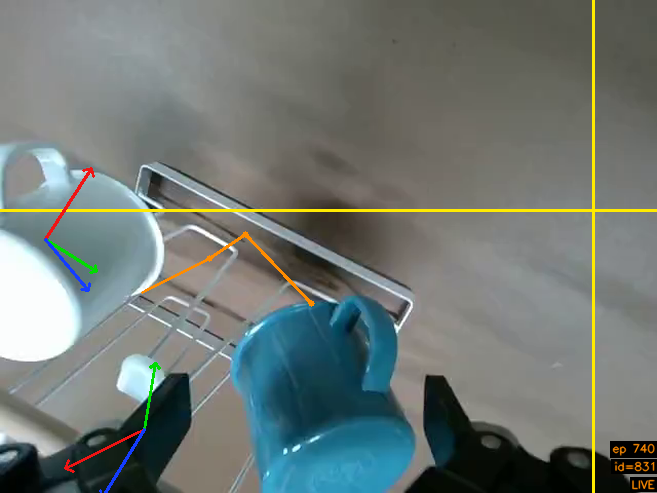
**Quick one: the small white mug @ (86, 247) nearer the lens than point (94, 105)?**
yes

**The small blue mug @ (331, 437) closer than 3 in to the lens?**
no

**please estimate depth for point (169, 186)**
12.2 in

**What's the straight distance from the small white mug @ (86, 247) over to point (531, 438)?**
13.1 in

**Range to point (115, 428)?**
4.0 in

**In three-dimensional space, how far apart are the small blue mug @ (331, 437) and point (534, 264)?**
7.5 in

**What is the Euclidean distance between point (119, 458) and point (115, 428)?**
0.7 in

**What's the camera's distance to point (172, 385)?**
5.0 in

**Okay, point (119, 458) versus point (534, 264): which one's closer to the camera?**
point (119, 458)

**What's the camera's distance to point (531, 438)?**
12.2 in

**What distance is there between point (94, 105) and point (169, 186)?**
3.3 in

